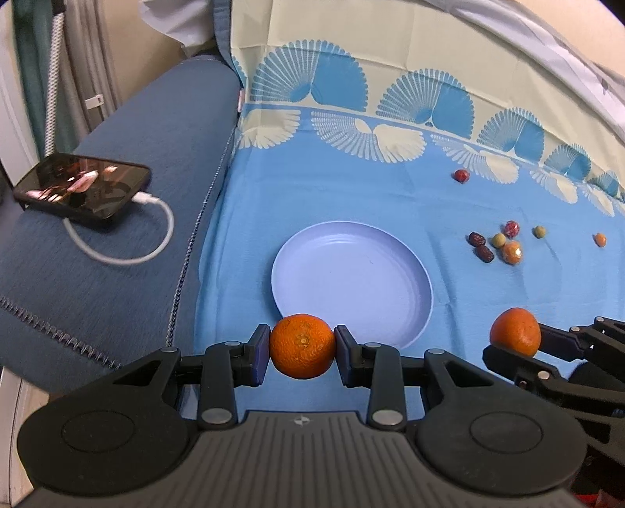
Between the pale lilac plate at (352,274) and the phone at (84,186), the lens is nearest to the phone.
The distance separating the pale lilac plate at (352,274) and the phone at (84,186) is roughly 319 mm.
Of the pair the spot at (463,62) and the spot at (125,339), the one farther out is the spot at (463,62).
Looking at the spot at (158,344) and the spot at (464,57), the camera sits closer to the spot at (158,344).
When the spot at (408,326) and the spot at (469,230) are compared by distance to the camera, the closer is the spot at (408,326).
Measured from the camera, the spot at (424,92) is 566 mm away.
